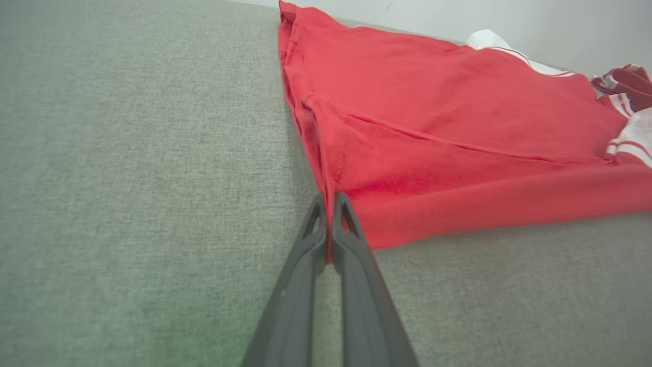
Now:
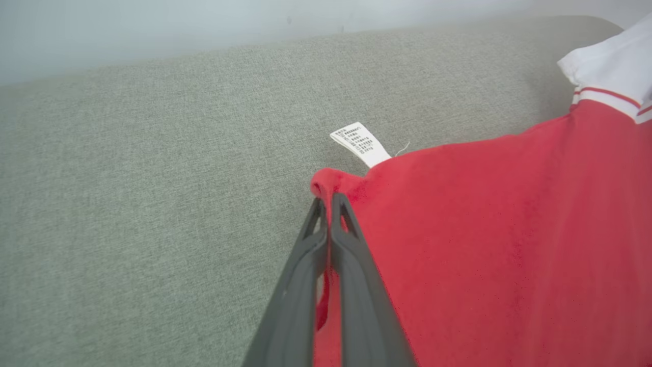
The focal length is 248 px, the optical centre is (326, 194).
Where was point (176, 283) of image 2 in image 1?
[213, 39]
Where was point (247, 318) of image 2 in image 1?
[249, 59]
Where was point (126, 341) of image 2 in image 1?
[172, 47]
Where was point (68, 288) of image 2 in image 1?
[149, 28]
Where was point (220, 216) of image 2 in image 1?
[252, 30]
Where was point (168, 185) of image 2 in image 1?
[226, 16]
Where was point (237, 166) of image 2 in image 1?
[270, 22]
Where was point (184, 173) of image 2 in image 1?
[238, 16]
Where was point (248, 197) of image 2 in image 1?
[272, 30]
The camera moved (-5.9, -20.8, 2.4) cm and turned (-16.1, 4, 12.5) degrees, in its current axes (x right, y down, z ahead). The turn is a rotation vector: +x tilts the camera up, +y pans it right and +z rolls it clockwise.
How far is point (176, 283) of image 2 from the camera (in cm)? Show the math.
Same point in image 1: (213, 39)
Lens distortion: small
Without the rotation = (213, 39) rotated by (16.1, -4, -12.5) degrees = (109, -50)
Shift in y = -50 - 283 = -333 px
Pixels from centre = -50 - 194 = -244 px
Depth = (focal length * move down - pixels from centre * move ahead) / shift = (248 * (-20.8) - (-244) * 2.4) / (-333) = (-5158.4 - (-585.6)) / (-333) = -4572.8 / (-333) = 13.7 cm
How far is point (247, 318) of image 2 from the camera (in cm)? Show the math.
Same point in image 1: (249, 59)
Lens distortion: small
Without the rotation = (249, 59) rotated by (16.1, -4, -12.5) degrees = (166, -28)
Shift in y = -28 - 318 = -346 px
Pixels from centre = -28 - 194 = -222 px
Depth = (focal length * move down - pixels from centre * move ahead) / shift = (248 * (-20.8) - (-222) * 2.4) / (-346) = (-5158.4 - (-532.8)) / (-346) = -4625.6 / (-346) = 13.4 cm
